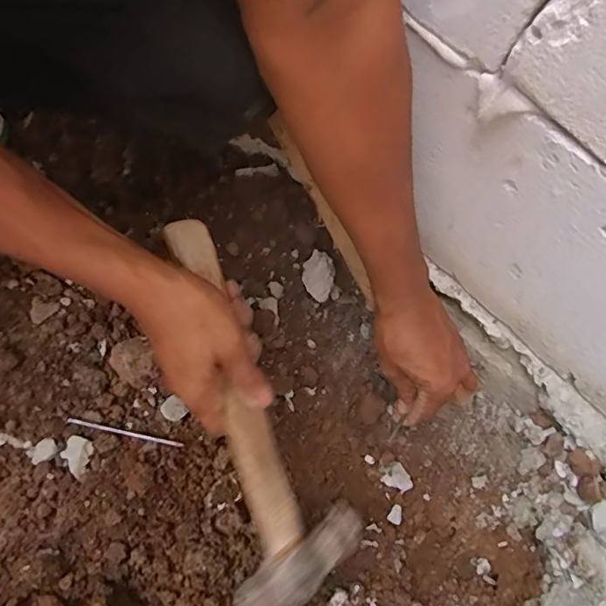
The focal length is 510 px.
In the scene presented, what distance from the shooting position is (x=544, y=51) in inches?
11.29

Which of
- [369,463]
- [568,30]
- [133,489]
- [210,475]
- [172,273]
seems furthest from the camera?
[369,463]

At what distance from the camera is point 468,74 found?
33.2 cm

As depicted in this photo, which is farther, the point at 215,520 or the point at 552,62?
the point at 215,520

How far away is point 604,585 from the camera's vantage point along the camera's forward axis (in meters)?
0.43

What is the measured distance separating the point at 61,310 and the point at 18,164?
0.672ft

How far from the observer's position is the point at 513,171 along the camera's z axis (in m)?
0.36

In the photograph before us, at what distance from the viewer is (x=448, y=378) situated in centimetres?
44.2

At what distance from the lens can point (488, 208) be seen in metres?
0.40

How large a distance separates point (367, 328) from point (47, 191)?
1.204ft

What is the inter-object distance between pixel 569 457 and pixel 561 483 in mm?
26

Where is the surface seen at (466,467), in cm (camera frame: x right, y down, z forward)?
(16.7, 16.8, 52.6)

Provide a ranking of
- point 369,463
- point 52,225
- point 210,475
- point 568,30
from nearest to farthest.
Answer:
point 568,30, point 52,225, point 210,475, point 369,463

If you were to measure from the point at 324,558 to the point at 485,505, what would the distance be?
0.18 m

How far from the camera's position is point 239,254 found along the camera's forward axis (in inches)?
20.88

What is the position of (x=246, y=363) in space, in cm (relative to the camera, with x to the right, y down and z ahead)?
(-4.1, 4.4, 37.4)

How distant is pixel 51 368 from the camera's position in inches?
18.09

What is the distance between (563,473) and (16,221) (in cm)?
49.1

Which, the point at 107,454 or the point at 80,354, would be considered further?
the point at 80,354

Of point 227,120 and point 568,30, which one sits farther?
point 227,120

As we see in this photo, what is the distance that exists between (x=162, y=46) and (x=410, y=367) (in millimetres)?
310

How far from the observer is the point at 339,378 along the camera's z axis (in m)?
0.55

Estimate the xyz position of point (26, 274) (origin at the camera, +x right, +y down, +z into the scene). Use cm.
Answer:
(-25.9, -2.6, 48.2)
